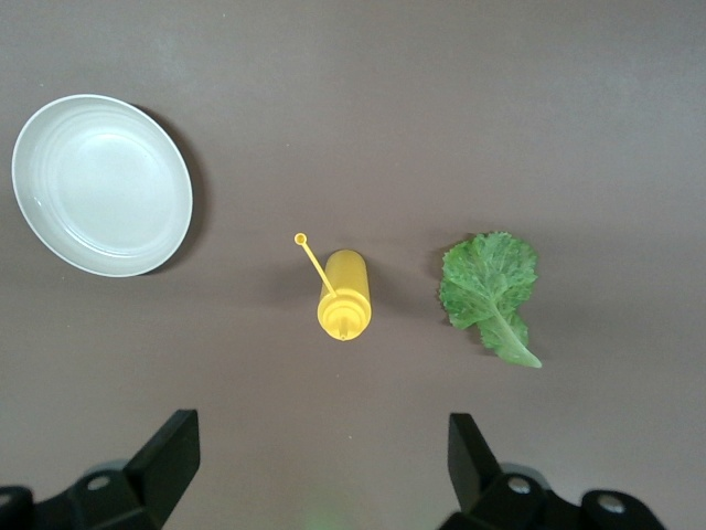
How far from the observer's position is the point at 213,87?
454 millimetres

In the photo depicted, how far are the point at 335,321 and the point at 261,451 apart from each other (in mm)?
331

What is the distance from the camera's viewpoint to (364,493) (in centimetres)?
61.0

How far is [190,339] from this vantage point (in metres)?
0.544

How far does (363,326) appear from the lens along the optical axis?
37.3 centimetres

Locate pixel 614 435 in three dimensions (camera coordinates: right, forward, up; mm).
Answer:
(349, 570, -227)

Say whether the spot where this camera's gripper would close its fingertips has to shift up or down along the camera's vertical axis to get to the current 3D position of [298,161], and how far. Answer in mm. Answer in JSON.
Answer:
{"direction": "up", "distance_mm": 177}

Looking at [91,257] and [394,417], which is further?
[394,417]

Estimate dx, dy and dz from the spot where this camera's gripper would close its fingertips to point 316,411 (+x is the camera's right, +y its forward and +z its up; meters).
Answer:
(-0.042, 0.407, -0.134)

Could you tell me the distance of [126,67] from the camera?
0.451 meters

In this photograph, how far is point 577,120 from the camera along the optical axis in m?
0.455

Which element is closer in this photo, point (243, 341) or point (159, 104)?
point (159, 104)

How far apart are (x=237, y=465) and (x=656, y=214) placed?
625 millimetres

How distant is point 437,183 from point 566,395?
1.078 ft

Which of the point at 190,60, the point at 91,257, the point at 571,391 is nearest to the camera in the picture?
the point at 190,60

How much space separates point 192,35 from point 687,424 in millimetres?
768

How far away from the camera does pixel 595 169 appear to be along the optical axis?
1.538 feet

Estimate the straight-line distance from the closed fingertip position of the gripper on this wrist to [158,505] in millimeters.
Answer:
64

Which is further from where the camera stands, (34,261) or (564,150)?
(34,261)

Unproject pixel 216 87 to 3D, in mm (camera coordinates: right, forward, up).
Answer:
(-149, 454, 192)

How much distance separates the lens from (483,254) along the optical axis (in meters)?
0.485

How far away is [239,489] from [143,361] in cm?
23.5

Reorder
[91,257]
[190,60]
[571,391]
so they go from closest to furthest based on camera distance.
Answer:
1. [190,60]
2. [91,257]
3. [571,391]

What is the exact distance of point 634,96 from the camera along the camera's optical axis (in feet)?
1.462

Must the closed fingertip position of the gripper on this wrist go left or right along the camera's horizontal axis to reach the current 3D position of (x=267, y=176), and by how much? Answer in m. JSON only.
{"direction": "left", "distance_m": 0.089}

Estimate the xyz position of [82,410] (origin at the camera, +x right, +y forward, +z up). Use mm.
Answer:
(-375, 580, -197)

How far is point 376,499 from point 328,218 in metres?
0.415
